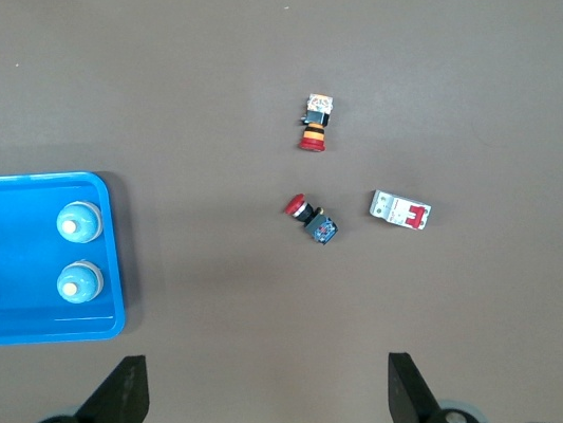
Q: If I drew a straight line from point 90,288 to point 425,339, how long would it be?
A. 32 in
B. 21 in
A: B. 21 in
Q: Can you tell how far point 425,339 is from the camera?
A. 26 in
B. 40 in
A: A. 26 in
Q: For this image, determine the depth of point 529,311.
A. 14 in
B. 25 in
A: B. 25 in
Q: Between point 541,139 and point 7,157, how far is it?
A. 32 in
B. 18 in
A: A. 32 in
